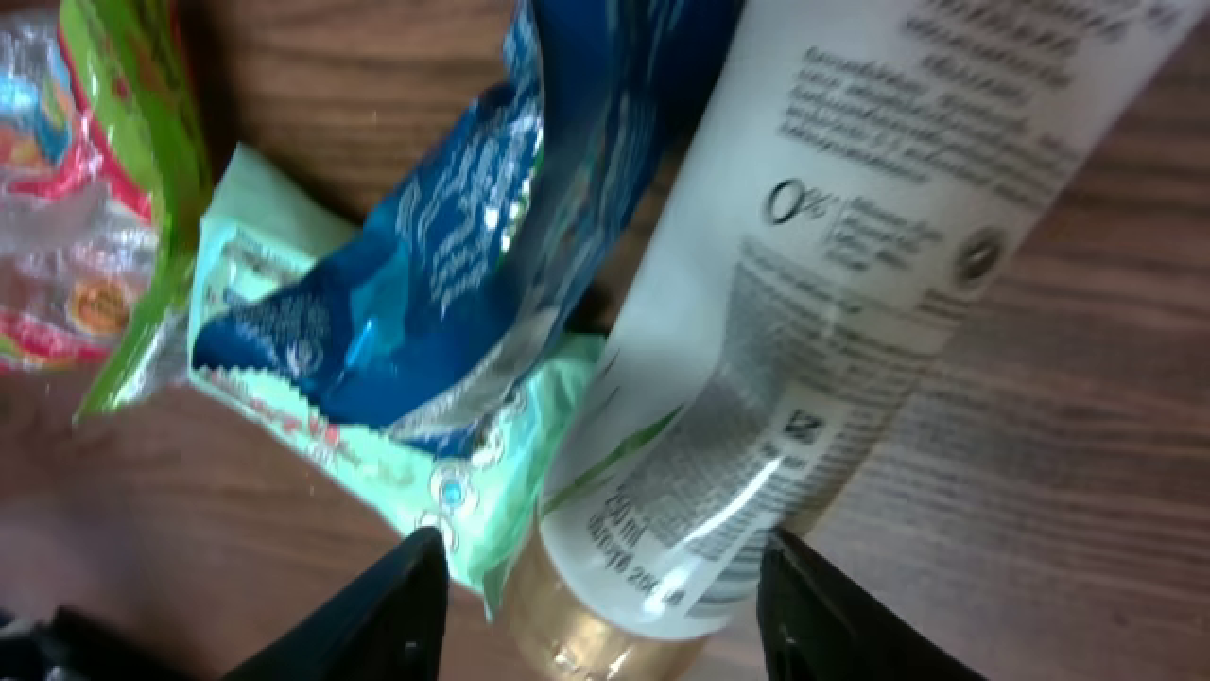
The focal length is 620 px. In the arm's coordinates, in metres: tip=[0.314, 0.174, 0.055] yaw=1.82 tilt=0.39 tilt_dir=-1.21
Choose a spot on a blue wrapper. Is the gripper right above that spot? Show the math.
Blue wrapper: at (413, 328)
Spot straight below the gripper: (620, 520)
Error right in the image ≈ -0.038 m
Error up in the image ≈ 0.027 m
Image right, in the arm's axes = (cos(yaw), sin(yaw)) = (cos(1.82), sin(1.82)) = (-0.247, 0.969)
Image up, in the arm's axes = (-sin(yaw), cos(yaw)) = (-0.969, -0.247)
Move = error right · image right + error up · image up = -0.038 · (-0.247, 0.969) + 0.027 · (-0.969, -0.247) = (-0.017, -0.043) m
Target = tip + move = (0.314, 0.174) + (-0.017, -0.043) = (0.297, 0.131) m
Length of the move = √((-0.017)² + (-0.043)²) = 0.046 m
Lined up (within 0.02 m)? 0.046 ≥ 0.02, so no
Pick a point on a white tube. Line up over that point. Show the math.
White tube: at (910, 116)
Spot straight below the gripper: (620, 520)
Error right in the image ≈ 0.031 m
Error up in the image ≈ 0.065 m
Image right, in the arm's axes = (cos(yaw), sin(yaw)) = (cos(1.82), sin(1.82)) = (-0.247, 0.969)
Image up, in the arm's axes = (-sin(yaw), cos(yaw)) = (-0.969, -0.247)
Move = error right · image right + error up · image up = 0.031 · (-0.247, 0.969) + 0.065 · (-0.969, -0.247) = (-0.071, 0.014) m
Target = tip + move = (0.314, 0.174) + (-0.071, 0.014) = (0.243, 0.188) m
Length of the move = √((-0.071)² + 0.014²) = 0.072 m
Already lined up (within 0.02 m)? 0.072 ≥ 0.02, so no
